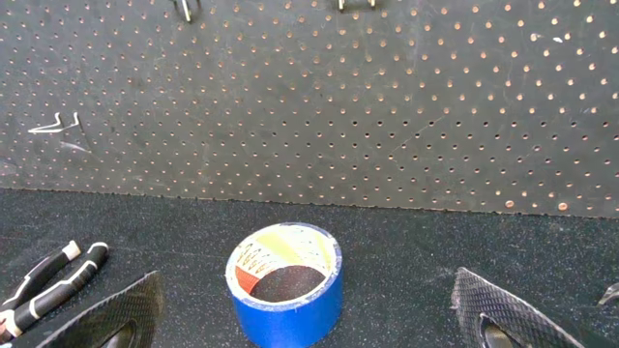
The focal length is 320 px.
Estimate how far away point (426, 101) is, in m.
0.312
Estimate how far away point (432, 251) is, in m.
0.309
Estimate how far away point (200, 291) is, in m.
0.288
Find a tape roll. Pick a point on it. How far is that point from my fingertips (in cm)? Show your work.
Where the fingertips would meet: at (308, 274), depth ≈ 9.9 cm
Tape roll: at (284, 262), depth ≈ 30.2 cm
Forward = object depth - fingertip depth = 30.2 - 9.9 = 20.3 cm
Right of the fingertips ≈ -2.2 cm
Down from the fingertips ≈ 5.1 cm
Distance = √(forward² + right² + down²) = √(20.3² + (-2.2)² + 5.1²) = 21.0 cm
